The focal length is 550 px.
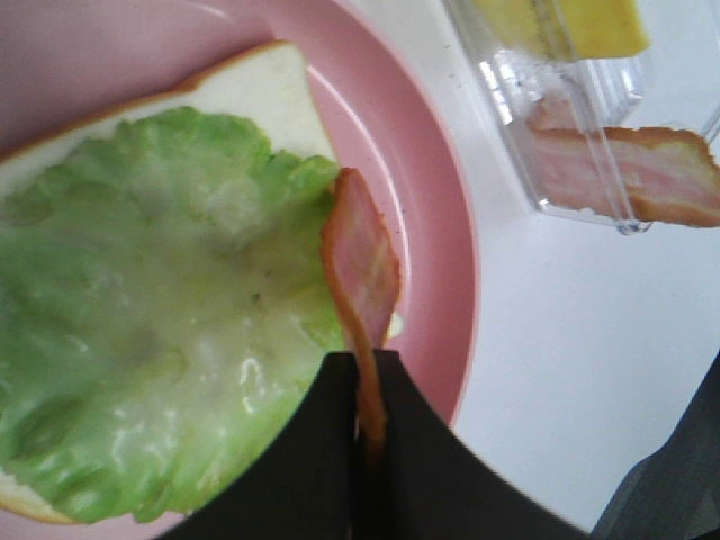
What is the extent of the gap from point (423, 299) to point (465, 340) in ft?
0.073

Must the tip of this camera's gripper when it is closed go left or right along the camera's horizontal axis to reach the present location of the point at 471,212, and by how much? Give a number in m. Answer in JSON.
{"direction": "right", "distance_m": 0.043}

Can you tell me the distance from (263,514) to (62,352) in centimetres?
8.9

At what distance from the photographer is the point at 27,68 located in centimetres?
14.3

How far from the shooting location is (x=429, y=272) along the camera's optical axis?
0.219 meters

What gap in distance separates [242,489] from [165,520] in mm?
127

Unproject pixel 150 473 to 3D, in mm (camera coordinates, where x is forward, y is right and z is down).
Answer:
(149, -55, 60)

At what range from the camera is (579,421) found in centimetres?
32.1

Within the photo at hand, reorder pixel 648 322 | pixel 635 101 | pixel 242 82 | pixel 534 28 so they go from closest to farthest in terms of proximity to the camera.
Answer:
pixel 242 82 → pixel 534 28 → pixel 635 101 → pixel 648 322

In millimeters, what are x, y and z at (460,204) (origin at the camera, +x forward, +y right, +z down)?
(208, 39, -15)

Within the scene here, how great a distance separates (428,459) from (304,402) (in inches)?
1.00

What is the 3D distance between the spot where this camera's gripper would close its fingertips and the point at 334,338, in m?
0.057

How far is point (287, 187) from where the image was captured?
163mm

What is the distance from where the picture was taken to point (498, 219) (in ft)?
0.882

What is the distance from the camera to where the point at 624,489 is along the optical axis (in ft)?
1.169

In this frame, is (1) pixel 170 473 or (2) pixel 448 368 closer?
(1) pixel 170 473

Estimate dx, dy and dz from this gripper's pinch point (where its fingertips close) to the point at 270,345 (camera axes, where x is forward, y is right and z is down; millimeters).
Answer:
(45, -26, -2)

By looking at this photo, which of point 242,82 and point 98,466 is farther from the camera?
point 242,82

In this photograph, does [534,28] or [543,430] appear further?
[543,430]

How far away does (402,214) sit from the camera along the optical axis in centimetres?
21.5

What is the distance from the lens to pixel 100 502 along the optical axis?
0.143 metres

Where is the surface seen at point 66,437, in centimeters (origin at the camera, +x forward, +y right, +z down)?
(13.4, -7.0, 4.6)

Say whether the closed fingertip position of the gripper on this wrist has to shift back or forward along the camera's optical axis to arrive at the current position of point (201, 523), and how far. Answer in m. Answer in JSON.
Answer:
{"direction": "back", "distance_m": 0.059}

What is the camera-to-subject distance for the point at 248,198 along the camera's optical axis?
0.518ft

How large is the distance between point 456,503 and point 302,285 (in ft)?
0.347

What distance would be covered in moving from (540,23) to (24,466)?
0.214 m

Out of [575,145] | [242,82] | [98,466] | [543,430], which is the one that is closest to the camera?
[98,466]
